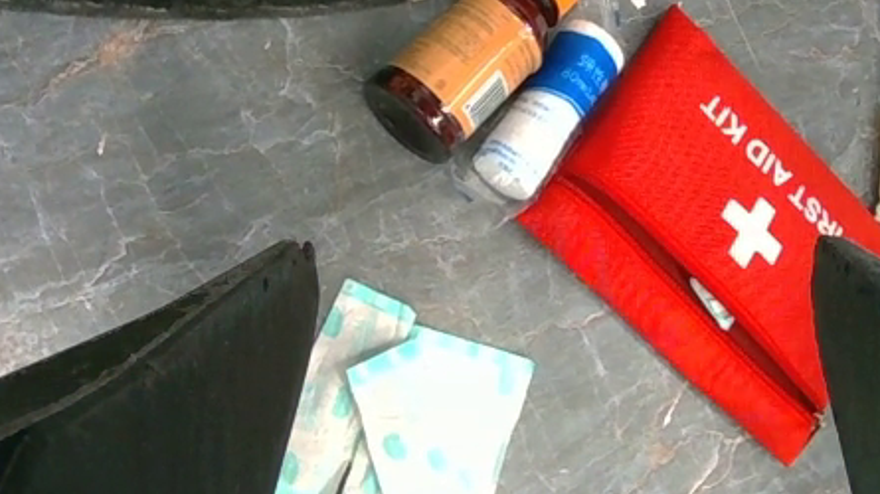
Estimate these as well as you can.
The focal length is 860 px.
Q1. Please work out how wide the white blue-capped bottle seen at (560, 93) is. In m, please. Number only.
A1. 0.03

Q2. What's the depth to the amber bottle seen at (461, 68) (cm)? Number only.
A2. 33

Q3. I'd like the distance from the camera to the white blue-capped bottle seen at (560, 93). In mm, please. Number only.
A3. 360

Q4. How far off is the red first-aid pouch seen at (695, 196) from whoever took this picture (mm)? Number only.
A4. 392

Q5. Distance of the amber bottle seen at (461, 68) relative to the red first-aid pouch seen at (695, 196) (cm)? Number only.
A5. 13

